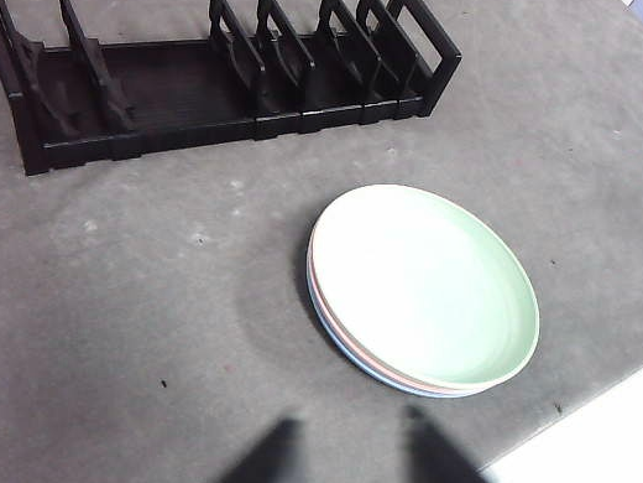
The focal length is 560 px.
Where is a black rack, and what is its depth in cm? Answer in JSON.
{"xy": [88, 99], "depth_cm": 46.8}
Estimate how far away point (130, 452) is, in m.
0.354
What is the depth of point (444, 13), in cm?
74.6
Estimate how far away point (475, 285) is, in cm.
50.9
